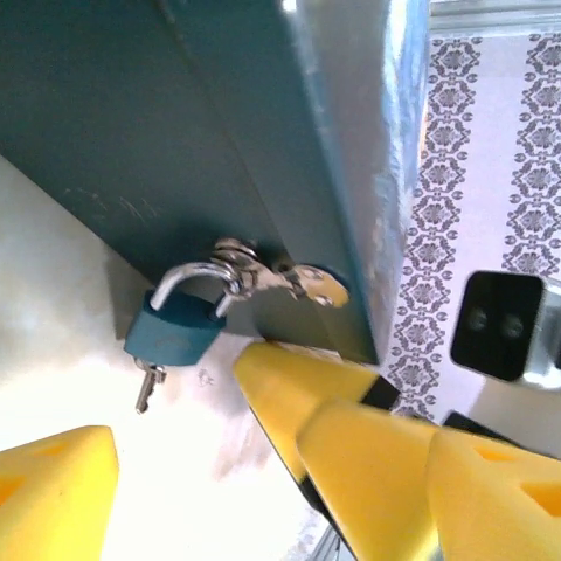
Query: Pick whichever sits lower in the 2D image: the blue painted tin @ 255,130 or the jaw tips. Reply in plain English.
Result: The jaw tips are lower in the 2D image.
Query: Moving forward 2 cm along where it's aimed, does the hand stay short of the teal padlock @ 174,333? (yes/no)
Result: yes
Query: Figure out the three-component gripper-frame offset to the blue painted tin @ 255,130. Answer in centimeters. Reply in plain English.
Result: Travel 0.3 cm to the left, 6.3 cm up and 0.0 cm back.
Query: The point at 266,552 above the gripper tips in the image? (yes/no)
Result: No.
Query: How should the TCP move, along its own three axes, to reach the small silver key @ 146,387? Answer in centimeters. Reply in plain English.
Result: Measured from the fingertips in the end effector's frame, the small silver key @ 146,387 lies 4.2 cm to the left, 2.7 cm down and 5.4 cm forward.
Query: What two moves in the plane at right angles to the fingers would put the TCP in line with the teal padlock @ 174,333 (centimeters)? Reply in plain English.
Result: Slide 2.6 cm to the left and 0.7 cm up.
